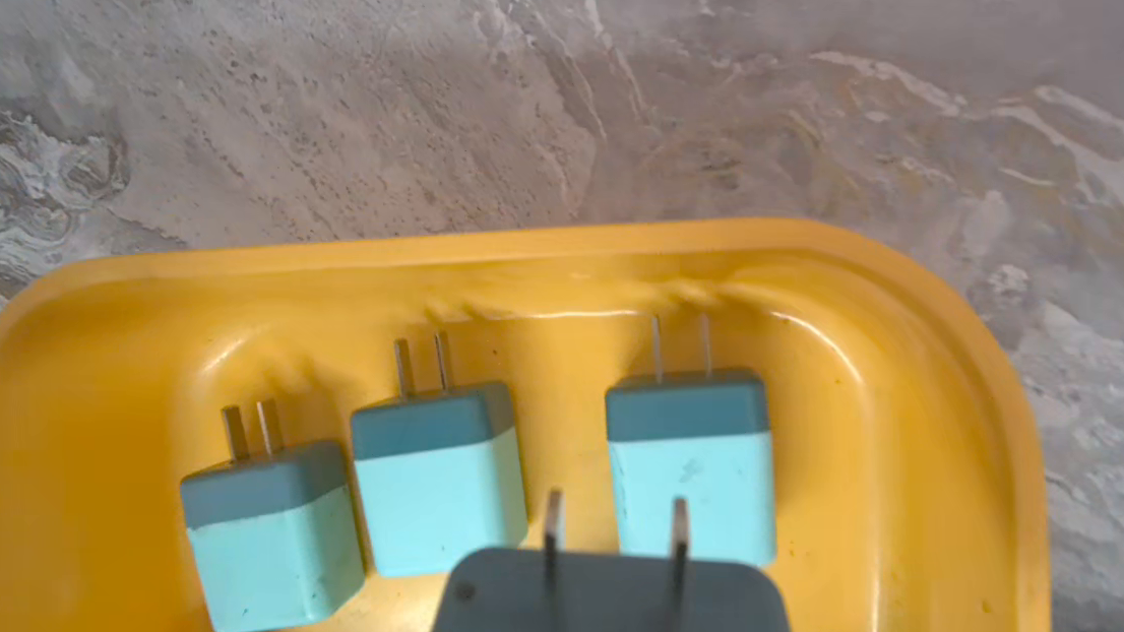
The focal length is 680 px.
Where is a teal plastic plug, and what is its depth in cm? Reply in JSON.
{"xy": [440, 478], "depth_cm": 18.3}
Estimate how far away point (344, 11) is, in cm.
21.2
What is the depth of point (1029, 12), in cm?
17.5
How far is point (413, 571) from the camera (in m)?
0.188
